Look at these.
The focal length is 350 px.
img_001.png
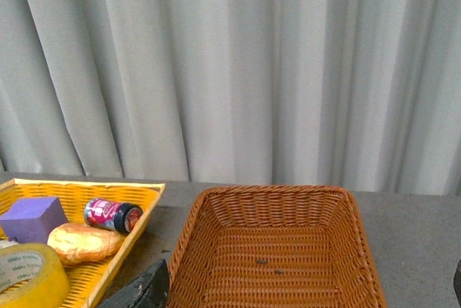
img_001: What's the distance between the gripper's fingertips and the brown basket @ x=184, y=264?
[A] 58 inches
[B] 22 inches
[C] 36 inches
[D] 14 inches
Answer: D
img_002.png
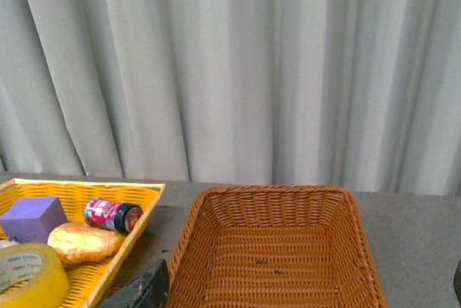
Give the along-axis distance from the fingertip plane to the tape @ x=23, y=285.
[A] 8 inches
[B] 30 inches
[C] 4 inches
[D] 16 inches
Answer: A
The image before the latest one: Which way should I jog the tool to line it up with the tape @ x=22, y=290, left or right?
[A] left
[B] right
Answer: A
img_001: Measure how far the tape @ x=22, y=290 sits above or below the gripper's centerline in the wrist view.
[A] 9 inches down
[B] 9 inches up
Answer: A
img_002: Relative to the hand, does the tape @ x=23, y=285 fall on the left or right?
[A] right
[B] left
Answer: B
